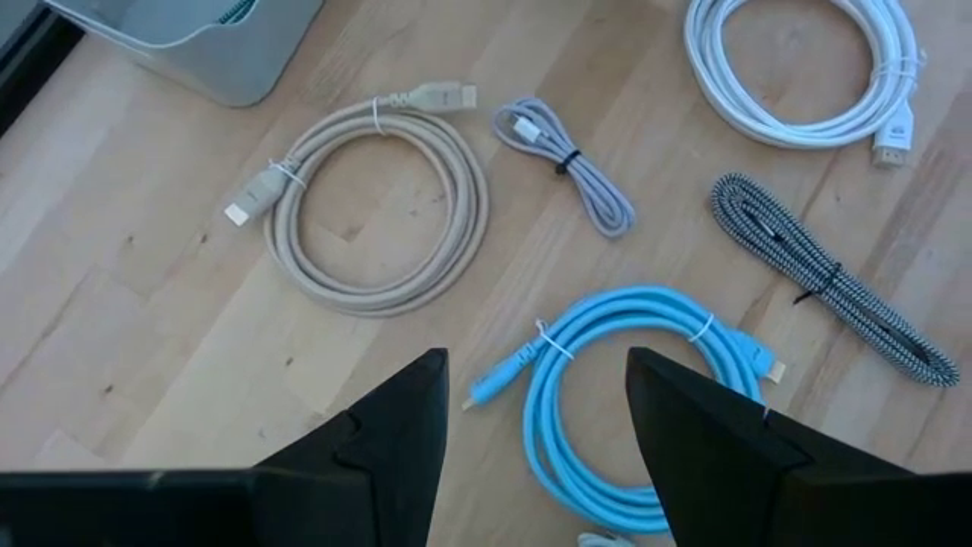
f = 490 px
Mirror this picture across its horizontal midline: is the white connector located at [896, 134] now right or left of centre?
right
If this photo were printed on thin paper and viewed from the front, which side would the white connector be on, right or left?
right
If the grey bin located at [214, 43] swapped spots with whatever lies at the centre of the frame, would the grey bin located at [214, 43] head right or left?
right
